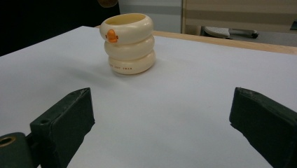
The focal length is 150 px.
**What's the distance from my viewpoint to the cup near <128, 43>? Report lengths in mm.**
Approximately 268mm

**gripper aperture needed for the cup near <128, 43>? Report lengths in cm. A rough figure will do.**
Approximately 10cm

